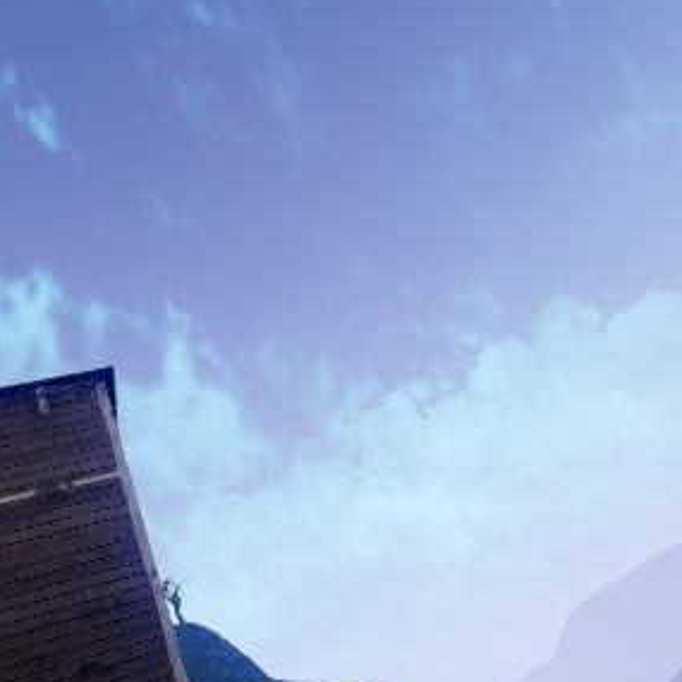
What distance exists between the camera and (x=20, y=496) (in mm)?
12098

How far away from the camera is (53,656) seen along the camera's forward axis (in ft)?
34.8

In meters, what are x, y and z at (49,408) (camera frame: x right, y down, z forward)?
(-5.38, 1.29, 13.32)

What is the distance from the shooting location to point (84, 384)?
45.2 ft

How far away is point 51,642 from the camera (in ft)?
35.2

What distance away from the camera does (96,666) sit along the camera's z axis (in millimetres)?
10645

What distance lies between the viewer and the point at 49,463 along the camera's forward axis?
41.4ft

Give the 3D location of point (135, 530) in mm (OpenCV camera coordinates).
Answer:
(-3490, 3206, 12143)

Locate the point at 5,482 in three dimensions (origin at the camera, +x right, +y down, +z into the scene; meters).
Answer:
(-5.74, 2.45, 12.22)

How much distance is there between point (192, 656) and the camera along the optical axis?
51.9 m

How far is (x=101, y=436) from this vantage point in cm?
1317

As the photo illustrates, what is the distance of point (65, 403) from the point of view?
529 inches

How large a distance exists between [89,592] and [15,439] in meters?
3.18

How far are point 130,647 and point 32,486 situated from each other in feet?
10.7
